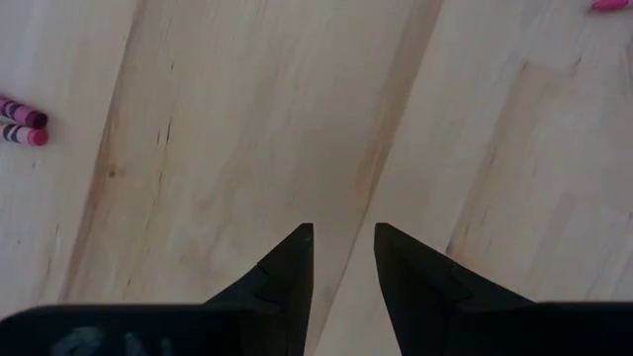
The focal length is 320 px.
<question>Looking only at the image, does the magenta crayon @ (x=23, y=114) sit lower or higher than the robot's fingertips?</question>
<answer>Higher.</answer>
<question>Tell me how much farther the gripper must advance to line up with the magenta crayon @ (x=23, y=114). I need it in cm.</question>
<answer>5.6 cm.</answer>
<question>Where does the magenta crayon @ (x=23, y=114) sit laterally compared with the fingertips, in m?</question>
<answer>Left 0.151 m.</answer>
